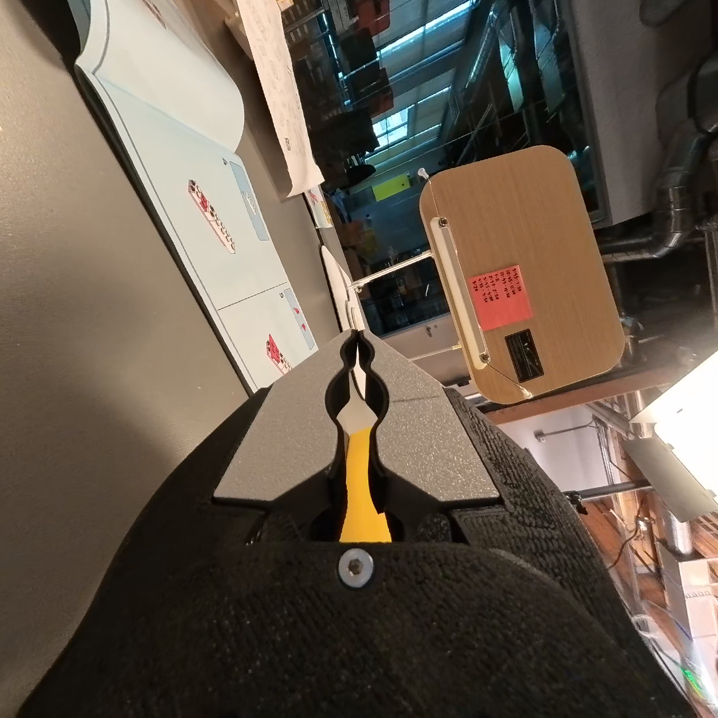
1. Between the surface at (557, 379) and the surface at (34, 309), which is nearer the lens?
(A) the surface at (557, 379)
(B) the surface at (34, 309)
(B) the surface at (34, 309)
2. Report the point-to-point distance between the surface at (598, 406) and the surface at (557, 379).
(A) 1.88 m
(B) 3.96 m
(B) 3.96 m
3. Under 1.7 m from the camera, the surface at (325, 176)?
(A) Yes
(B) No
(B) No
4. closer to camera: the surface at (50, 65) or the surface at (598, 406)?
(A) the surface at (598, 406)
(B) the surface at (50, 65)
(B) the surface at (50, 65)
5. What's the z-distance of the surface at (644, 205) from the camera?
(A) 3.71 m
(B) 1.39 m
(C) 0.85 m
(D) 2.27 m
(D) 2.27 m
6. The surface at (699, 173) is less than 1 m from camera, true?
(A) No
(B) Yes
(A) No
